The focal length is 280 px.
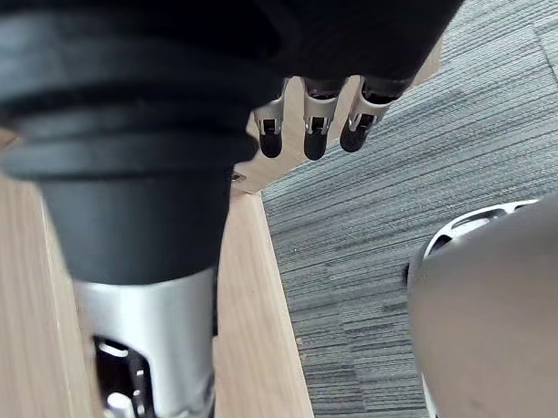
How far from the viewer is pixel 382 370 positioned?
0.531 metres

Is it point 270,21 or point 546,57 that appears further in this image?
point 546,57

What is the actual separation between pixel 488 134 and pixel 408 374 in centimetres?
47.0

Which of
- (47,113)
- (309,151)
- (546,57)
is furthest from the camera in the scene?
(546,57)

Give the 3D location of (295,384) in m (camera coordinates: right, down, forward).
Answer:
(0.035, 0.374, 0.561)

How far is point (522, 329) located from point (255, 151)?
0.164 m

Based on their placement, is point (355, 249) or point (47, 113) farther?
point (355, 249)

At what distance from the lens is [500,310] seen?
146mm

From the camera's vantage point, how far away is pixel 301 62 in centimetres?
6.5

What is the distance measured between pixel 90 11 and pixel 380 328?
615 mm

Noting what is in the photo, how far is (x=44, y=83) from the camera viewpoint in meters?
0.038

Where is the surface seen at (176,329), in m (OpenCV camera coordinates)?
(-0.019, 0.023, 0.049)

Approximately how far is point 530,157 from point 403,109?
0.231 m

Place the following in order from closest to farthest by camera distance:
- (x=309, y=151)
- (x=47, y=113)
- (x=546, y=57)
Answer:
(x=47, y=113)
(x=309, y=151)
(x=546, y=57)

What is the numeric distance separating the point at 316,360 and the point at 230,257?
296 millimetres

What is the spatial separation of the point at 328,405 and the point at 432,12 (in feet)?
2.277

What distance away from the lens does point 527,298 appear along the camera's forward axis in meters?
0.134

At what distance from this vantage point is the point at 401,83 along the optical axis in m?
0.097

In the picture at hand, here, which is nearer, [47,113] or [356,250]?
[47,113]

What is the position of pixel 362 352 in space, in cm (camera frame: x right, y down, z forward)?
(17.1, 29.7, 55.0)

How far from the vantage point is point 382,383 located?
1.732ft

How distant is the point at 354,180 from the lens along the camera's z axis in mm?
593

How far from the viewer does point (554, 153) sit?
1.494ft
